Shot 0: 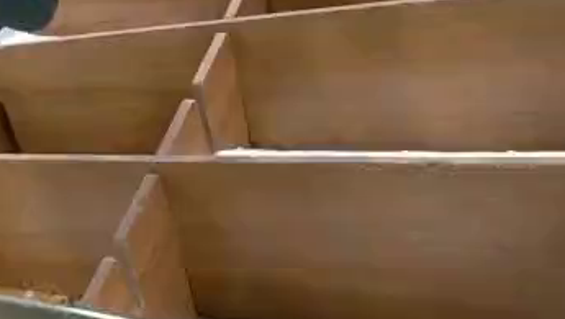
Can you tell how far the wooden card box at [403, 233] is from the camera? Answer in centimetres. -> 17 centimeters.
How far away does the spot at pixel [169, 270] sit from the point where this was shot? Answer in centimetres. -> 19 centimeters.
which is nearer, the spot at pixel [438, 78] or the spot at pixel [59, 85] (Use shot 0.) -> The spot at pixel [438, 78].
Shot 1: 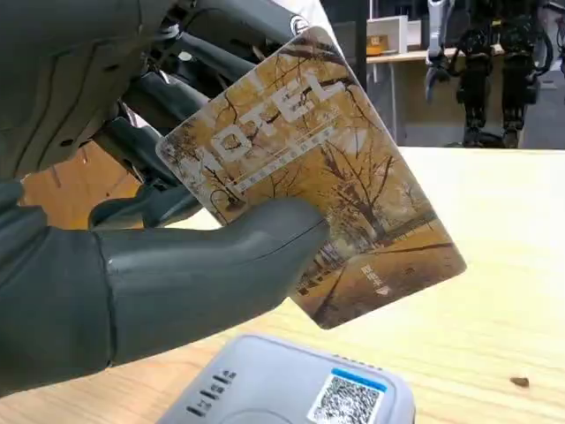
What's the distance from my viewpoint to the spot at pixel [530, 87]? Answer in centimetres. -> 197 centimeters.
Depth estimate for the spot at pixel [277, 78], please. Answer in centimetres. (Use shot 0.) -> 21 centimeters.
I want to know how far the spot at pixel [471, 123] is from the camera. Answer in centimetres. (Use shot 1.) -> 233 centimeters.
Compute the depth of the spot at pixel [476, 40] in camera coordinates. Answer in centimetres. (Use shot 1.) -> 196 centimeters.
